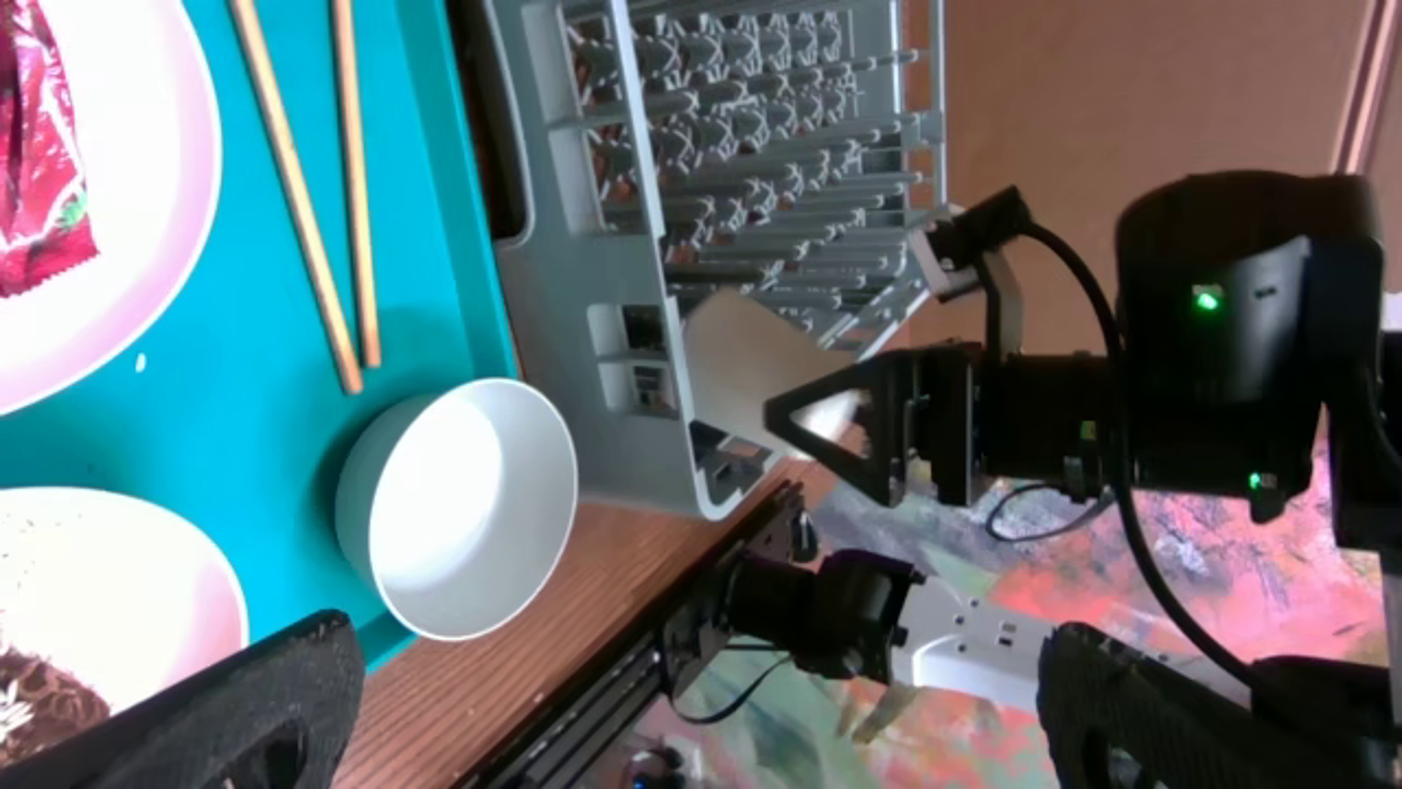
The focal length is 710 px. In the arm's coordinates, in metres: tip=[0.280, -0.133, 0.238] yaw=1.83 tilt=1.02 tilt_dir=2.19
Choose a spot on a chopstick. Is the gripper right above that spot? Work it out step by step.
Chopstick: at (266, 88)
Spot straight below the gripper: (64, 428)
Offset right in the image ≈ 0.069 m
Offset up in the image ≈ 0.120 m
Image right, in the arm's axes = (cos(yaw), sin(yaw)) = (cos(1.83), sin(1.83)) = (-0.256, 0.967)
Image up, in the arm's axes = (-sin(yaw), cos(yaw)) = (-0.967, -0.256)
Move = offset right · image right + offset up · image up = 0.069 · (-0.256, 0.967) + 0.120 · (-0.967, -0.256) = (-0.134, 0.036) m
New position = tip + move = (0.280, -0.133) + (-0.134, 0.036) = (0.146, -0.097) m
Length of the move = √((-0.134)² + 0.036²) = 0.139 m
Lined up (within 0.02 m)? 0.139 ≥ 0.02, so no
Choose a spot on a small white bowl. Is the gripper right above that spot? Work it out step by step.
Small white bowl: at (461, 474)
Spot straight below the gripper: (64, 428)
Offset right in the image ≈ 0.154 m
Offset up in the image ≈ -0.048 m
Image right, in the arm's axes = (cos(yaw), sin(yaw)) = (cos(1.83), sin(1.83)) = (-0.256, 0.967)
Image up, in the arm's axes = (-sin(yaw), cos(yaw)) = (-0.967, -0.256)
Move = offset right · image right + offset up · image up = 0.154 · (-0.256, 0.967) + (-0.048) · (-0.967, -0.256) = (0.007, 0.161) m
New position = tip + move = (0.280, -0.133) + (0.007, 0.161) = (0.287, 0.028) m
Length of the move = √(0.007² + 0.161²) = 0.161 m
Lined up (within 0.02 m)? 0.161 ≥ 0.02, so no
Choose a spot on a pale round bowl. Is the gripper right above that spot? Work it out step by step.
Pale round bowl: at (123, 605)
Spot straight below the gripper: (64, 428)
Offset right in the image ≈ 0.007 m
Offset up in the image ≈ -0.061 m
Image right, in the arm's axes = (cos(yaw), sin(yaw)) = (cos(1.83), sin(1.83)) = (-0.256, 0.967)
Image up, in the arm's axes = (-sin(yaw), cos(yaw)) = (-0.967, -0.256)
Move = offset right · image right + offset up · image up = 0.007 · (-0.256, 0.967) + (-0.061) · (-0.967, -0.256) = (0.057, 0.022) m
New position = tip + move = (0.280, -0.133) + (0.057, 0.022) = (0.337, -0.111) m
Length of the move = √(0.057² + 0.022²) = 0.061 m
Lined up (within 0.02 m)? 0.061 ≥ 0.02, so no
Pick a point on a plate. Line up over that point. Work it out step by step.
Plate: at (128, 44)
Spot straight below the gripper: (64, 428)
Offset right in the image ≈ 0.025 m
Offset up in the image ≈ 0.123 m
Image right, in the arm's axes = (cos(yaw), sin(yaw)) = (cos(1.83), sin(1.83)) = (-0.256, 0.967)
Image up, in the arm's axes = (-sin(yaw), cos(yaw)) = (-0.967, -0.256)
Move = offset right · image right + offset up · image up = 0.025 · (-0.256, 0.967) + 0.123 · (-0.967, -0.256) = (-0.125, -0.007) m
New position = tip + move = (0.280, -0.133) + (-0.125, -0.007) = (0.155, -0.140) m
Length of the move = √((-0.125)² + (-0.007)²) = 0.125 m
Lined up to begin with (within 0.02 m)? 0.125 ≥ 0.02, so no
